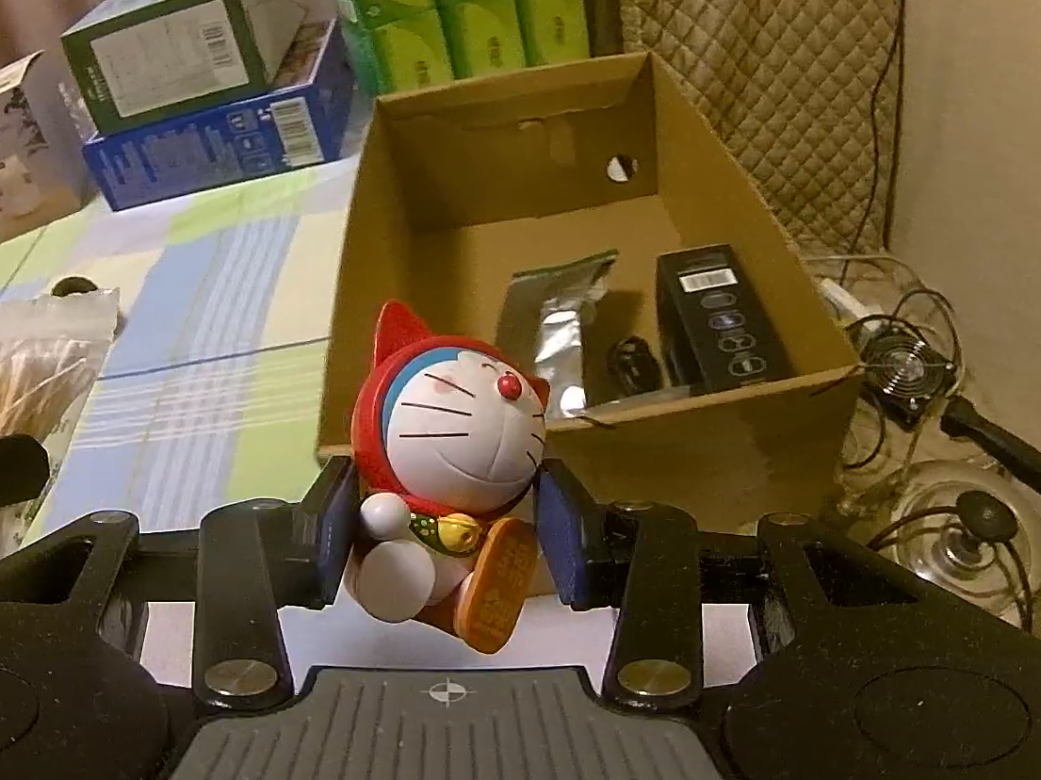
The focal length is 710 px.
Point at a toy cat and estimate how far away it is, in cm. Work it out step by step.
Pixel: (446, 430)
Endpoints: (435, 625), (454, 337)
Size in pixels = sqrt((454 - 435)^2 + (625 - 337)^2) = 289 px
Physical size ≈ 5.7 cm
Depth = focal length * physical size / size in pixels = 710 * 5.7 / 289 = 14.0 cm
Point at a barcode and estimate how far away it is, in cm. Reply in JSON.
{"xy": [294, 123], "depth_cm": 68.1}
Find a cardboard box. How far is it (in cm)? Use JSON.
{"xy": [200, 30], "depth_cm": 61.1}
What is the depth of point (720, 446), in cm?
25.1
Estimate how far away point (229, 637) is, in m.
0.064
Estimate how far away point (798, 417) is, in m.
0.243
